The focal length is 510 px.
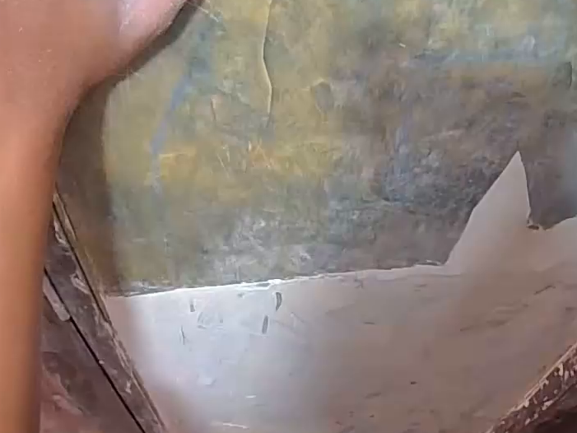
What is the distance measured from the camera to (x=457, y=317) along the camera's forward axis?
52.1 centimetres

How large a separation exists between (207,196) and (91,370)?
324 millimetres

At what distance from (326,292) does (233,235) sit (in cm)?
11.5

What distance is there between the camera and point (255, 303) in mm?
464

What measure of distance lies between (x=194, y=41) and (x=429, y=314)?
14.57 inches

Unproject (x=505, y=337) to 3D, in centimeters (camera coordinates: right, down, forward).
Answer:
(27.0, 14.4, 57.6)

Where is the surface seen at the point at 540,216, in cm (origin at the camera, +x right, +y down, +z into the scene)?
(22.1, -0.5, 40.9)

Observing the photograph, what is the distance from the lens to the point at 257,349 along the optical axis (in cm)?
52.3

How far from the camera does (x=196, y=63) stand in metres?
0.28

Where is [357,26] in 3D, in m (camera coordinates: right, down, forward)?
(0.039, -0.109, 0.272)

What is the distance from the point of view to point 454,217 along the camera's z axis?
0.40 meters

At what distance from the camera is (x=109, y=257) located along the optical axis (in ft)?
1.30

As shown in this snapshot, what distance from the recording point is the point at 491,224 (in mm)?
411

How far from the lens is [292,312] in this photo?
1.566 ft

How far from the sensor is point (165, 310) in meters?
0.46
